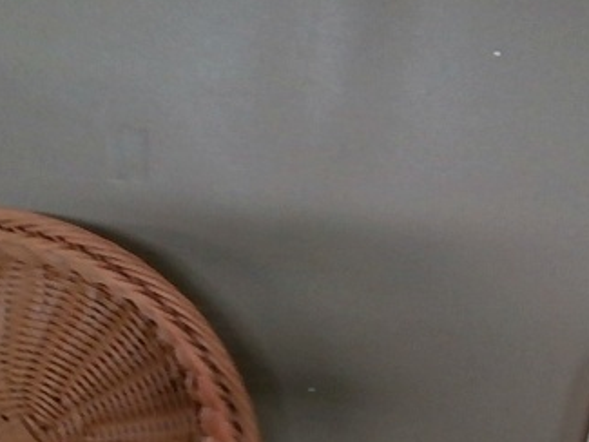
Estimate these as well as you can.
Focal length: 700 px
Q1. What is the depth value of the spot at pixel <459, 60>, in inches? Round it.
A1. 16 in

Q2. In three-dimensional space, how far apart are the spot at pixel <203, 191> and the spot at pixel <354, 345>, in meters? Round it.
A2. 0.13 m

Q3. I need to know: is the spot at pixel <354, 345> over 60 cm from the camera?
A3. no

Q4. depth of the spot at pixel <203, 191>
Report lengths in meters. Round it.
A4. 0.41 m

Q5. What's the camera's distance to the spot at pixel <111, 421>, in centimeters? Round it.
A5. 41 cm

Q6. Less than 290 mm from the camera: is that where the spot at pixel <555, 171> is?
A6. no

